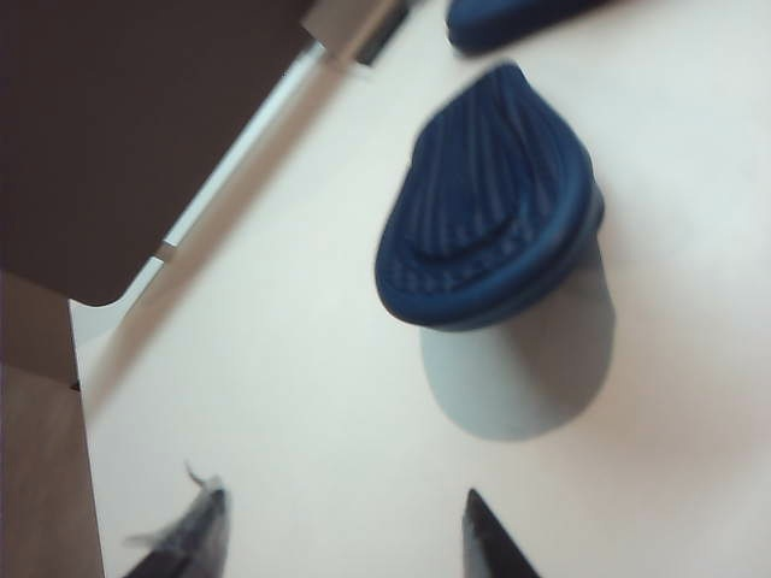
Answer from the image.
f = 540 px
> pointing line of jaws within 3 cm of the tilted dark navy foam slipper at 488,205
no
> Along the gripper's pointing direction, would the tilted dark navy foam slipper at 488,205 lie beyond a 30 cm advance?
no
